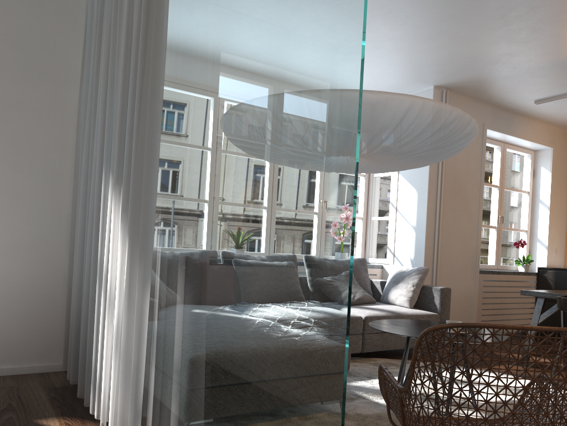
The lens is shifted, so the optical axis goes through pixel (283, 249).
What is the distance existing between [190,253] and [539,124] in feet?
20.1

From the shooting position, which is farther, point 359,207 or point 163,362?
point 359,207

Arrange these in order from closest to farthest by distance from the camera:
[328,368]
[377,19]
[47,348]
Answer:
[328,368] → [47,348] → [377,19]

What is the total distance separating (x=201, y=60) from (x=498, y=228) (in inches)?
219

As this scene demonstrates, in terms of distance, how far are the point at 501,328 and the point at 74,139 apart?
9.83 feet

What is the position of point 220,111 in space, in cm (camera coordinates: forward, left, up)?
(162, 21, 46)

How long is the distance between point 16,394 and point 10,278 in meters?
0.79

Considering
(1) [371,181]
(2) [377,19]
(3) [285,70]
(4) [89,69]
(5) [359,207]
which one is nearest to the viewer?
(3) [285,70]

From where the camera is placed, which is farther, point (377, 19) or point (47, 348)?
point (377, 19)

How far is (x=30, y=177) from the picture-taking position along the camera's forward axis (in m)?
3.25

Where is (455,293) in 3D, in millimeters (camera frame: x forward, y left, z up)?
(5597, -1965, -500)

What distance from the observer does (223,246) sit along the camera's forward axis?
1544 millimetres

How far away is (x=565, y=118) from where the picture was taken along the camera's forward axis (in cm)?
625

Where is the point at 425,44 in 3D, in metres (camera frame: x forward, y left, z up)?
(4.31, -1.25, 1.80)

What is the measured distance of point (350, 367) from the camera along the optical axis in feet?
12.8

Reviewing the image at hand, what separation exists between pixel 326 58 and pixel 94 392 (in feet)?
6.60

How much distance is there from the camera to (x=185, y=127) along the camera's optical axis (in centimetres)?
188

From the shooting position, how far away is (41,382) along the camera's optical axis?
3.09m

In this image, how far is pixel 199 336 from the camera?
1671 mm

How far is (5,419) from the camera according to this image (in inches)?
95.7

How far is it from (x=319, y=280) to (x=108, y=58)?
6.81 feet

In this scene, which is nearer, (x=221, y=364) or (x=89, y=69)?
(x=221, y=364)

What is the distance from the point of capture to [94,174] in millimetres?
2688
